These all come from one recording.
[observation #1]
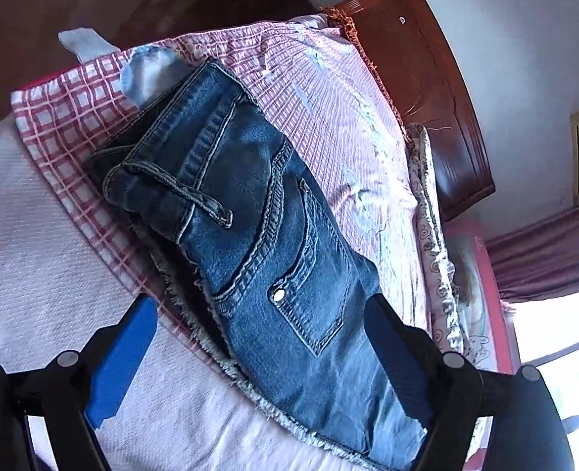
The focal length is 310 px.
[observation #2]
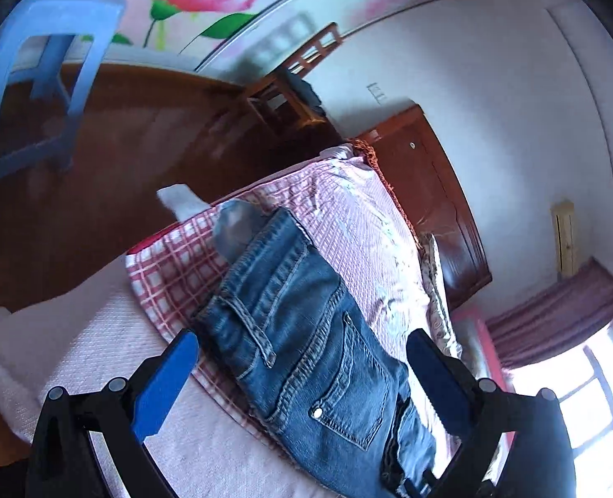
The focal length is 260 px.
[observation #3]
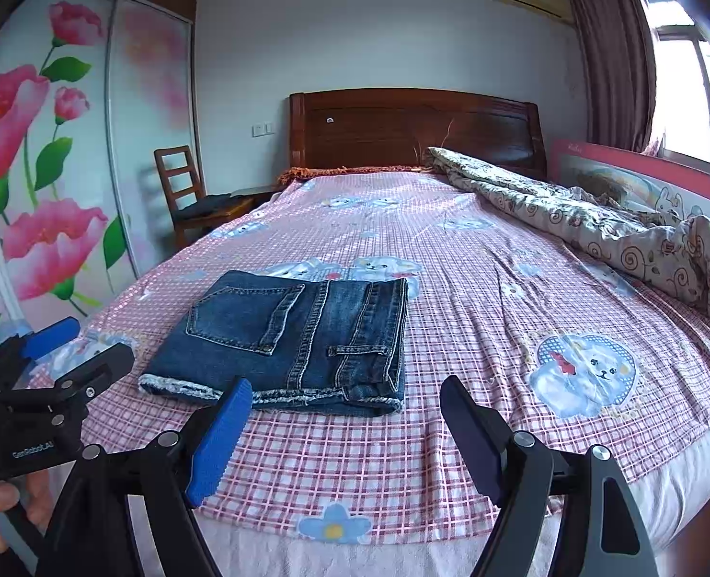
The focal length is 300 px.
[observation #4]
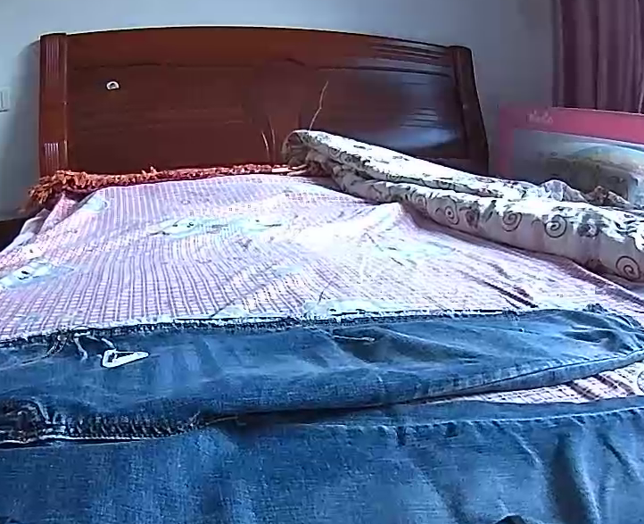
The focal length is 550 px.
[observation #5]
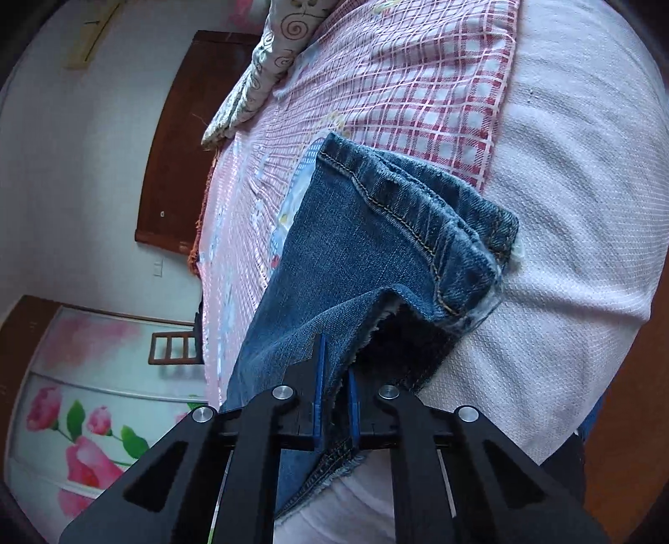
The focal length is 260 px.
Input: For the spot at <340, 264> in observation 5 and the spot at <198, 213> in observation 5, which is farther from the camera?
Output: Farther: the spot at <198, 213> in observation 5
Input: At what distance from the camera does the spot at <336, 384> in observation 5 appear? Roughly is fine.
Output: The spot at <336, 384> in observation 5 sits about 93 mm away.
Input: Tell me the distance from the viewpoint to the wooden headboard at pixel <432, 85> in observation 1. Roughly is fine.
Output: Roughly 1681 mm from the viewpoint.
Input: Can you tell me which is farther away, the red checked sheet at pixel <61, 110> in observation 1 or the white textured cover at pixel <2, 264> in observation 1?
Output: That's the red checked sheet.
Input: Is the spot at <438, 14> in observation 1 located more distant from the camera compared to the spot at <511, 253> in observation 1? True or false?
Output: False
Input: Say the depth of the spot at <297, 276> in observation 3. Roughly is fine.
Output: Depth: 498 mm.
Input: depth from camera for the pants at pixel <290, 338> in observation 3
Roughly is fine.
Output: Somewhere near 292 mm.
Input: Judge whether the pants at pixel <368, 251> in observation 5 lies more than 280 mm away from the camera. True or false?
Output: False
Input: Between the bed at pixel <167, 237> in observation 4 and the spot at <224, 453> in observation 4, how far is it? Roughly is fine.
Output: About 748 mm.
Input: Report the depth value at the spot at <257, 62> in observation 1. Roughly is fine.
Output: It's 337 mm away.
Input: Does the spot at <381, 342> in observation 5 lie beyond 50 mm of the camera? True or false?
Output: True
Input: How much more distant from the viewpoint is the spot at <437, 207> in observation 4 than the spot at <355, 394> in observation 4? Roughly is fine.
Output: Looks like 888 mm.
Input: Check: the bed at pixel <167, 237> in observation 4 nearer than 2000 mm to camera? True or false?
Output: True
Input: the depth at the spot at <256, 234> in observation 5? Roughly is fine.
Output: Roughly 334 mm from the viewpoint.
